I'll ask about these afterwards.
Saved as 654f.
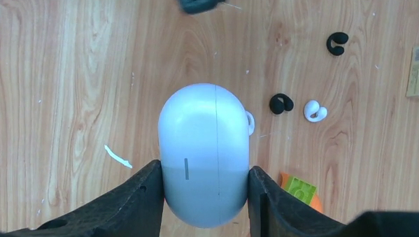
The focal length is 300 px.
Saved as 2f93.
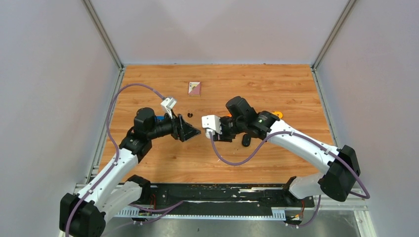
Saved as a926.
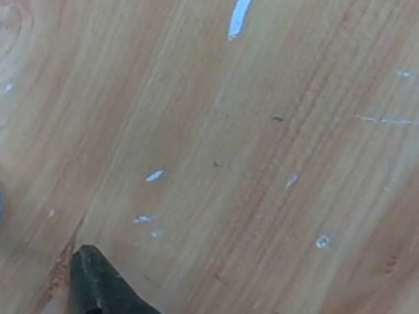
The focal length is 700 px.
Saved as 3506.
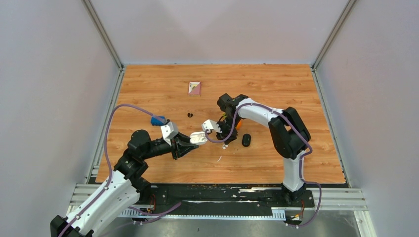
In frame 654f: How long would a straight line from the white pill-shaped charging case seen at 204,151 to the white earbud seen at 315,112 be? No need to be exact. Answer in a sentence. The distance separating the white pill-shaped charging case seen at 204,151 and the white earbud seen at 315,112 is roughly 251 millimeters.
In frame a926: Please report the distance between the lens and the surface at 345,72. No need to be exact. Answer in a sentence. The camera is separated from the surface at 345,72 by 153 millimeters.
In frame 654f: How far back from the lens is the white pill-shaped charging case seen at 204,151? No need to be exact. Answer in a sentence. From where the picture was taken, the white pill-shaped charging case seen at 204,151 is about 121 millimeters away.
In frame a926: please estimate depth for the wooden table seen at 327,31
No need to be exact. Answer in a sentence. The camera is separated from the wooden table seen at 327,31 by 150 millimeters.
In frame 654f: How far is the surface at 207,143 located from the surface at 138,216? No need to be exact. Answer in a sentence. Measured point to point, the surface at 207,143 and the surface at 138,216 are 39 millimeters apart.
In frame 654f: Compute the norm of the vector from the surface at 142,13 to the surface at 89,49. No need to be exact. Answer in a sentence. A string stretched from the surface at 142,13 to the surface at 89,49 would measure 61 millimeters.
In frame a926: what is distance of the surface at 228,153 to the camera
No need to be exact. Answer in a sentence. The distance between the lens and the surface at 228,153 is 156 millimeters.
